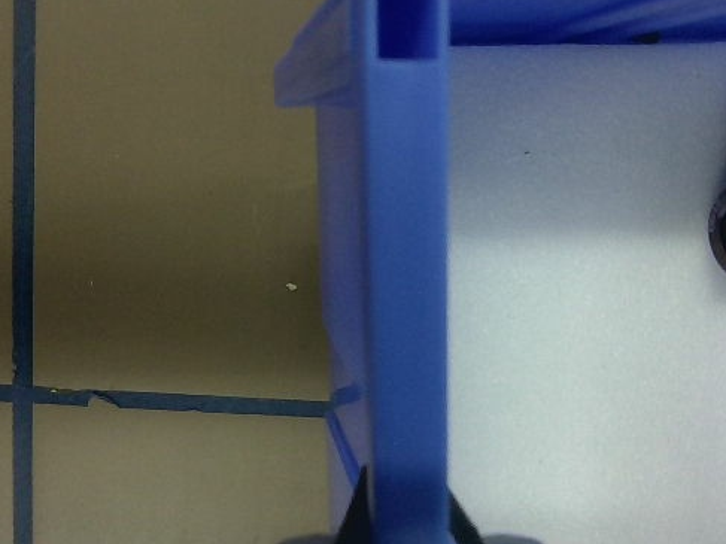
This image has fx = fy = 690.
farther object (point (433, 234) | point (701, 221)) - point (701, 221)
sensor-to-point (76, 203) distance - 35 cm
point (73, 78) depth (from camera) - 33 cm
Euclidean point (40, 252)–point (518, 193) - 24 cm
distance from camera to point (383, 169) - 9 cm
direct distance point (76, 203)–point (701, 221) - 30 cm
